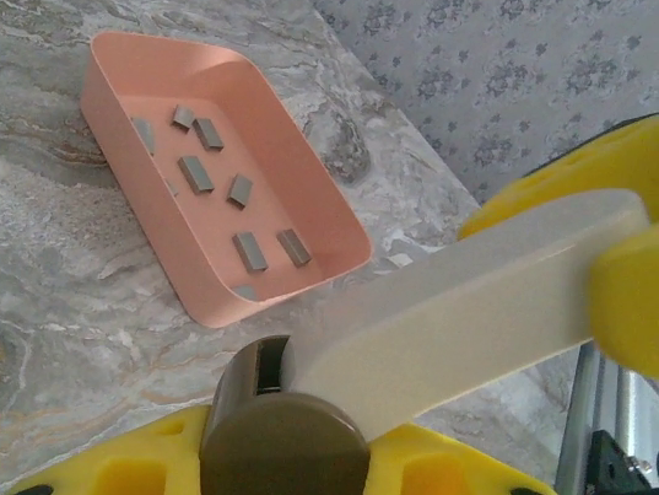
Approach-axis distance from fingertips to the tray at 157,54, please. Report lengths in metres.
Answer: About 0.259 metres along the axis.
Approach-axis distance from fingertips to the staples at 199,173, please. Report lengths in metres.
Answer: About 0.231 metres along the axis.
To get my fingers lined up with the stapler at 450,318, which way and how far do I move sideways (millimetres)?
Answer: That's 24 millimetres right.
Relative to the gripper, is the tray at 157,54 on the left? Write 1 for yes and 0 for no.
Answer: 1
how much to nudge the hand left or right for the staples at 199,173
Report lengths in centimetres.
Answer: 5.0 centimetres left or so.
